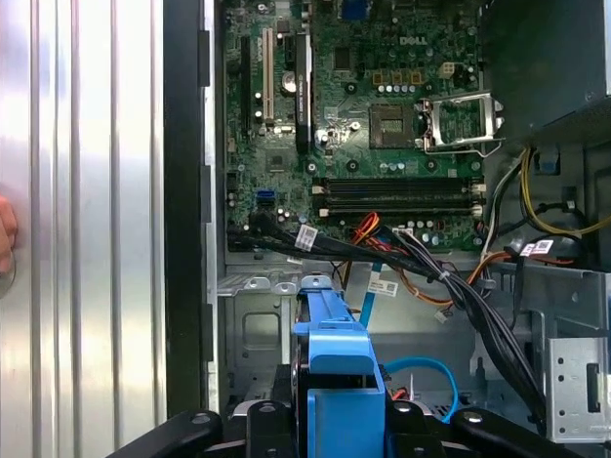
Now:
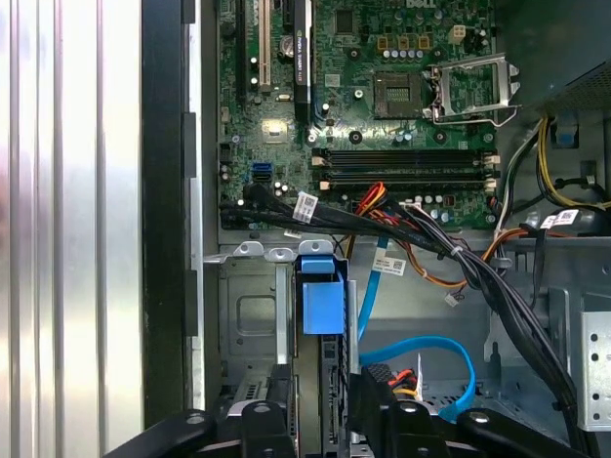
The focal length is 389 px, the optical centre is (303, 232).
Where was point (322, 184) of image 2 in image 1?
[322, 211]
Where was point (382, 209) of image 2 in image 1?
[376, 237]
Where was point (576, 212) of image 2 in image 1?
[551, 242]
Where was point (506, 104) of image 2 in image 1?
[491, 138]
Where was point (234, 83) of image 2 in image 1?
[240, 115]
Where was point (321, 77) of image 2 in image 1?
[321, 110]
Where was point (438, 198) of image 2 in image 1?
[429, 223]
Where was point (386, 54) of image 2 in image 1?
[381, 88]
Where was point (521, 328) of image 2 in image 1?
[500, 348]
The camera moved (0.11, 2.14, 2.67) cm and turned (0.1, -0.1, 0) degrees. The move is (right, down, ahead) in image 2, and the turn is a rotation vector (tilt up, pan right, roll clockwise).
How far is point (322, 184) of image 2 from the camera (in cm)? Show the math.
Same point in image 1: (322, 211)
Lens distortion: small
Corrected for the turn = (322, 211) rotated by (-0.1, 0.1, 0) degrees = (323, 212)
Parallax in y = 212 − 184 = 28 px
Pixels from centre = 212 − 232 = -20 px
Depth = (focal length × move down − pixels from centre × move ahead) ÷ parallax = (389 × 2.14 − (-20) × 2.67) ÷ 28 = (832.46 − (-53.4)) ÷ 28 = 885.86 ÷ 28 = 31.6 cm
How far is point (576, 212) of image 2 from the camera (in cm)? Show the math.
Same point in image 1: (551, 242)
Lens distortion: small
Corrected for the turn = (551, 242) rotated by (-0.1, 0.1, 0) degrees = (552, 243)
Parallax in y = 243 − 212 = 31 px
Pixels from centre = 243 − 232 = 11 px
Depth = (focal length × move down − pixels from centre × move ahead) ÷ parallax = (389 × 2.14 − 11 × 2.67) ÷ 31 = (832.46 − 29.37) ÷ 31 = 803.09 ÷ 31 = 25.9 cm
